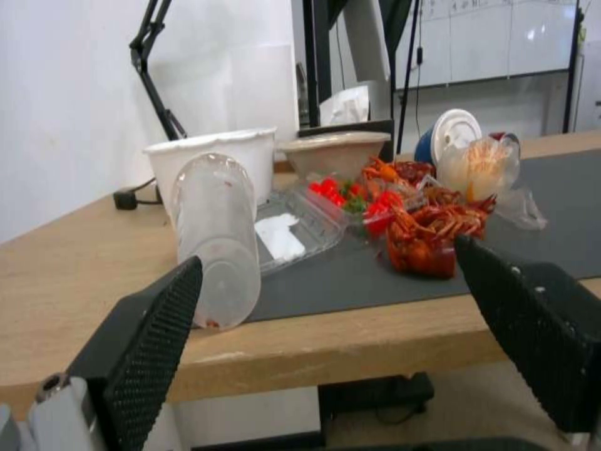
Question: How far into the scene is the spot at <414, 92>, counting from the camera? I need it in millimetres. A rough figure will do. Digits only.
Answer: 2843

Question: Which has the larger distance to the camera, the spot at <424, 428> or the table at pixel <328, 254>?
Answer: spot at <424, 428>

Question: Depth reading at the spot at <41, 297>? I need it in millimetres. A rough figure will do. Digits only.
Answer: 304

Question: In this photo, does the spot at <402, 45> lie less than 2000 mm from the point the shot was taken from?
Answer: No

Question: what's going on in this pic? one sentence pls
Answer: A robot gripper faces a wooden table with a dark mat, cluttered with meal leftovers like red crayfish, plastic containers, a translucent cup and a plastic bag.

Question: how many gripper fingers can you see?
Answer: two, one on each side

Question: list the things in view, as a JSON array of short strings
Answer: ["wooden table", "dark grey mat", "translucent plastic cup", "white tub", "bowl", "clear plastic tray", "white tissue", "red crayfish", "red and green food pieces", "clear plastic bag", "blue and white paper cup", "black lamp arm", "whiteboard", "black gripper fingers"]

